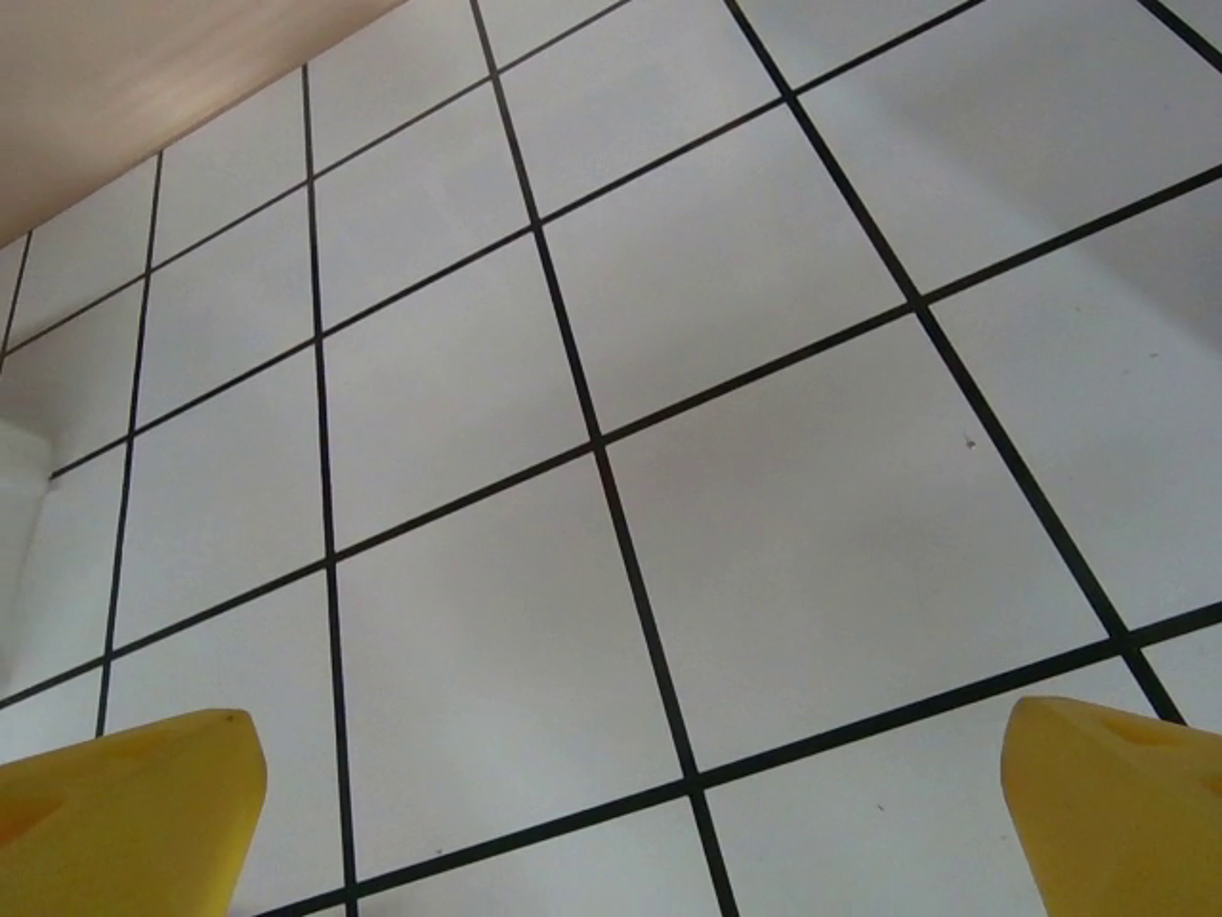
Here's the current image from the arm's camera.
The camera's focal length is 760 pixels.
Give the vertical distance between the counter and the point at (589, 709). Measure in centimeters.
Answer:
~0.0 centimetres
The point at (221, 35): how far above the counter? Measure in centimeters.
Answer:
~2.7 centimetres
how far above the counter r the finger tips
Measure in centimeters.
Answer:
~9.7 centimetres
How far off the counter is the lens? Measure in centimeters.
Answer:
~18.9 centimetres
